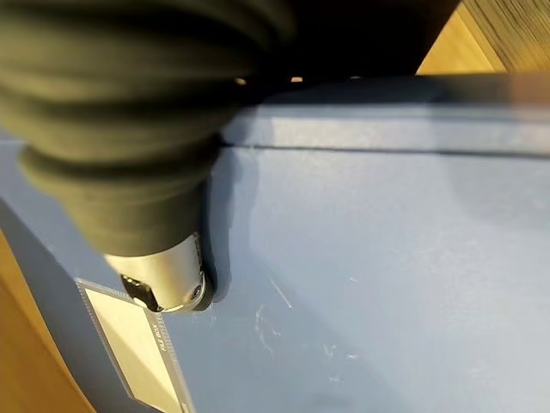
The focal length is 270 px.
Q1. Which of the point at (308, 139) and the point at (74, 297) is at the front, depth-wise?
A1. point at (308, 139)

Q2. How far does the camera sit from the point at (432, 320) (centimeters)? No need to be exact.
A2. 8

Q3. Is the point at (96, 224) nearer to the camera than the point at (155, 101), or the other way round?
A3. point at (155, 101)

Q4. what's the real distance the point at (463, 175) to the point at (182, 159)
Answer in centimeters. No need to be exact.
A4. 7

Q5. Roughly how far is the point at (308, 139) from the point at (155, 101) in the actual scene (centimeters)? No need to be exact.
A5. 4

